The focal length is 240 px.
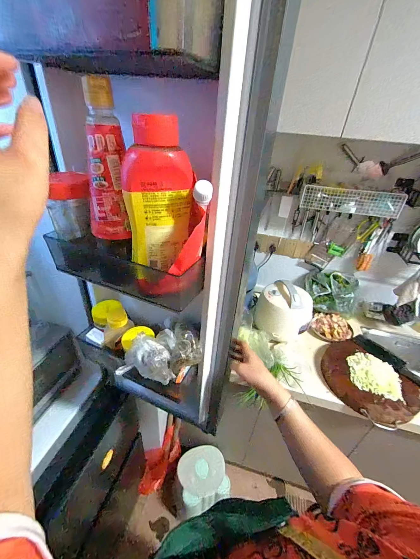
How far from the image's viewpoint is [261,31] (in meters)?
0.253

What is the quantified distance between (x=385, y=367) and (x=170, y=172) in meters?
1.024

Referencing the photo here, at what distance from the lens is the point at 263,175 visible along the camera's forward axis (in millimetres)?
1066

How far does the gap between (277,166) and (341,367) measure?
84.8 centimetres

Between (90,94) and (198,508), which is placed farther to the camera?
(198,508)

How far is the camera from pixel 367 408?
0.790 metres

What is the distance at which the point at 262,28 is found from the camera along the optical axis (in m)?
0.251

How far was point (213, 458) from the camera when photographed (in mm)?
1169

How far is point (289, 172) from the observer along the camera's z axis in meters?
1.009

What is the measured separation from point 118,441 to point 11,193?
93.0 cm

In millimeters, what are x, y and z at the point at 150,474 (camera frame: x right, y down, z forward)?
(-285, 931, 1145)

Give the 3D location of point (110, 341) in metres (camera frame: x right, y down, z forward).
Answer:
(-0.211, 0.131, 0.507)

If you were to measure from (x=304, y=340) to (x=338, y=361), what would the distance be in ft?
0.527

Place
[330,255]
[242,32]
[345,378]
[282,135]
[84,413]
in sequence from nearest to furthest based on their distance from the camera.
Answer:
1. [242,32]
2. [84,413]
3. [345,378]
4. [282,135]
5. [330,255]

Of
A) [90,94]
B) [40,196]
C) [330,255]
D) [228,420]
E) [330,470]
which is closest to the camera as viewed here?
[40,196]

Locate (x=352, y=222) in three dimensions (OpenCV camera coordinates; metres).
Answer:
(0.617, -0.248, 1.036)

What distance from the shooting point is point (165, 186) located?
0.992 ft

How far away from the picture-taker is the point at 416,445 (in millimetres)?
837

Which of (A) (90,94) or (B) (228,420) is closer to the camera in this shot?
(A) (90,94)

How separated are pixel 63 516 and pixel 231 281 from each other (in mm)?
782

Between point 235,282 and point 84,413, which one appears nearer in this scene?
point 235,282

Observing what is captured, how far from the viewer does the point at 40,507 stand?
602mm

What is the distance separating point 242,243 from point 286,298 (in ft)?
2.127
